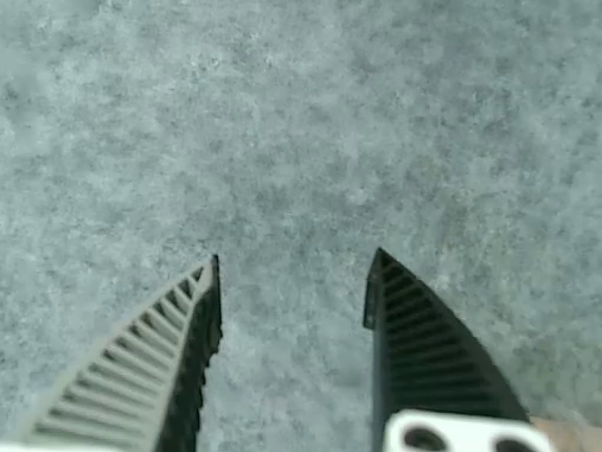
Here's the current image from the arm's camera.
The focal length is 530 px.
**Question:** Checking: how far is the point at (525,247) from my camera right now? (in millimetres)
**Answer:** 165 millimetres

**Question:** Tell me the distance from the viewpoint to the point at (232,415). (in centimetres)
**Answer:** 15.8 centimetres

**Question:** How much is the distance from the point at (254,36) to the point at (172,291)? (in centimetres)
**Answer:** 8.2 centimetres

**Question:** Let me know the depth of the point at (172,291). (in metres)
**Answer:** 0.112 metres

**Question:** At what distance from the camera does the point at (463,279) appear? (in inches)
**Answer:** 6.4 inches

